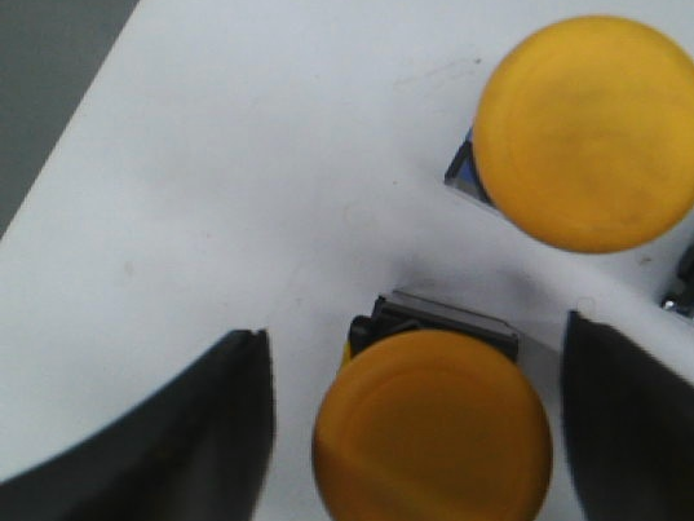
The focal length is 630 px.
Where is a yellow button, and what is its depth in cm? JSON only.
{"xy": [596, 124], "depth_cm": 10.0}
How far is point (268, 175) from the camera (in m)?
0.18
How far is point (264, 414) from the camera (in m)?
0.12
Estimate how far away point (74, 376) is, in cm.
17.8
